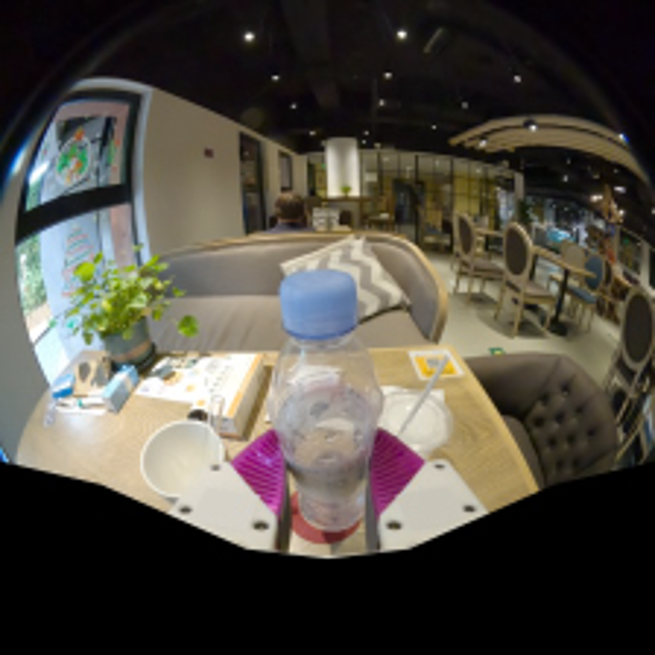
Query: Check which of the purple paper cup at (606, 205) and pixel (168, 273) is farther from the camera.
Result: I can't find the purple paper cup in this picture.
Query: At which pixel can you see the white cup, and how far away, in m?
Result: (182, 457), 0.21 meters
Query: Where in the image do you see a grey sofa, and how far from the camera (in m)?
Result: (393, 328), 1.05 meters
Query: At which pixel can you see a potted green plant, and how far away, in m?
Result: (118, 302), 0.39 meters
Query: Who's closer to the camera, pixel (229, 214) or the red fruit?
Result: The camera can't see the red fruit from here.
